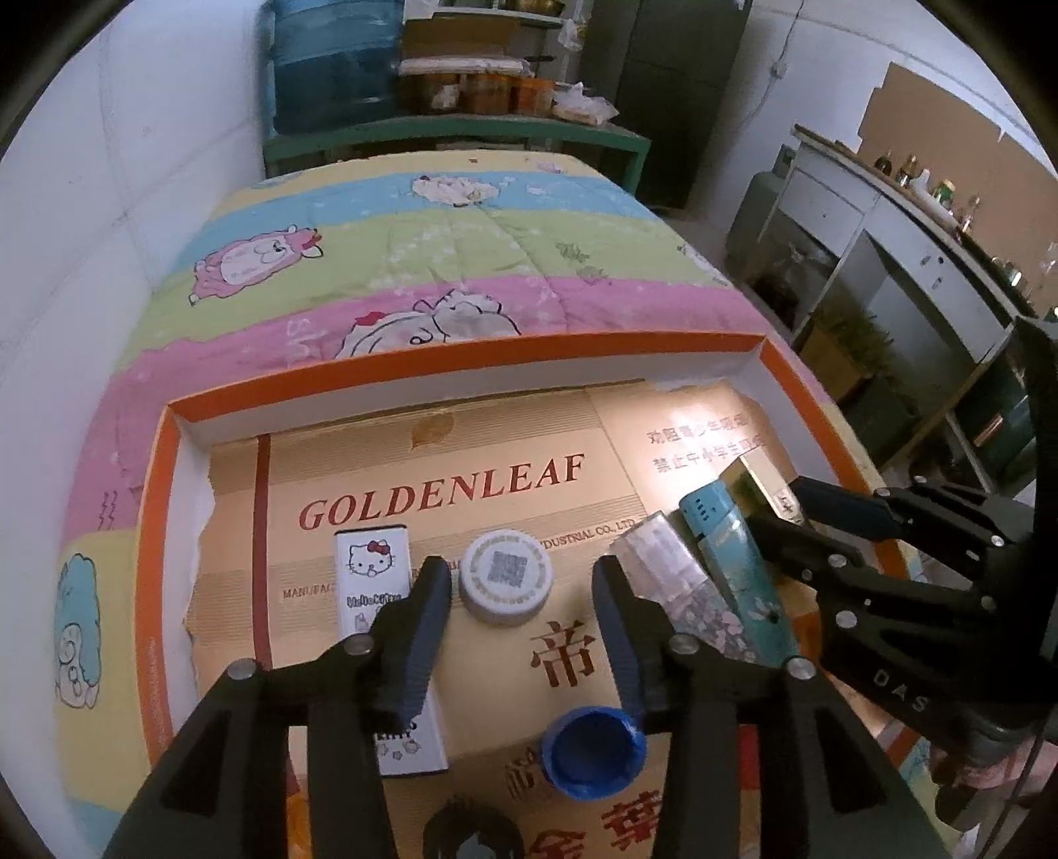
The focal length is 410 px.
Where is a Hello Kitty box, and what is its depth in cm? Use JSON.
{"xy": [371, 582], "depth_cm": 10.9}
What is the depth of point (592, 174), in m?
0.43
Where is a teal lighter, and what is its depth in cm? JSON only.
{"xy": [734, 562], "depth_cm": 13.3}
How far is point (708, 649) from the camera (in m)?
0.07
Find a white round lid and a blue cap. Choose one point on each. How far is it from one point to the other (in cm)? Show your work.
White round lid: pixel (506, 585), depth ≈ 11.8 cm
Blue cap: pixel (592, 741), depth ≈ 9.8 cm
Difference across the image ≈ 5.2 cm
Depth difference = 11.8 - 9.8 = 2.0 cm
Straight-line distance = √(difference across the image² + depth difference²) = √(5.2² + 2.0²) = 5.6 cm
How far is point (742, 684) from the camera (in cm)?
6.3
